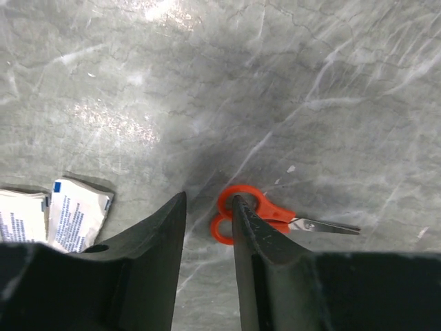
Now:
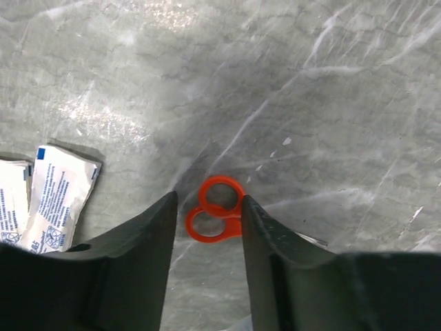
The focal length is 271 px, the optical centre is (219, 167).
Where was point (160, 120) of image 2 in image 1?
[168, 152]
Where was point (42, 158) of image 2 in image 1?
[58, 191]
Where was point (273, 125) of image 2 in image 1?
[277, 155]
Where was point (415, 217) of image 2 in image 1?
[421, 237]
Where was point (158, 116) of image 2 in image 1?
[167, 149]
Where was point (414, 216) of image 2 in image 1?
[419, 236]
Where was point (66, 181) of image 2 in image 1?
[81, 213]
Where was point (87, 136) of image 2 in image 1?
[100, 169]
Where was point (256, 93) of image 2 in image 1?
[260, 125]
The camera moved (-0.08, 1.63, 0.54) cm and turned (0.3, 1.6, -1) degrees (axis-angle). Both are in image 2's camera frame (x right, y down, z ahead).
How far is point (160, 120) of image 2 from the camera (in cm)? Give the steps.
Match in image 1: (168, 152)
Lens distortion: small
Corrected for the turn = (168, 152) rotated by (-0.3, -1.6, 1) degrees = (160, 152)
Parallax in y = 152 - 120 = 32 px
Pixels from centre = 152 - 167 = -15 px
Depth = (focal length * move down - pixels from centre * move ahead) / parallax = (271 * 1.63 - (-15) * 0.54) / 32 = (441.73 - (-8.1)) / 32 = 449.83 / 32 = 14.1 cm
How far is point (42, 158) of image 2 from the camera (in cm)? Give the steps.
Match in image 1: (58, 191)
Lens distortion: small
Corrected for the turn = (58, 191) rotated by (-0.3, -1.6, 1) degrees = (47, 190)
Parallax in y = 190 - 158 = 32 px
Pixels from centre = 190 - 167 = 23 px
Depth = (focal length * move down - pixels from centre * move ahead) / parallax = (271 * 1.63 - 23 * 0.54) / 32 = (441.73 - 12.42) / 32 = 429.31 / 32 = 13.4 cm
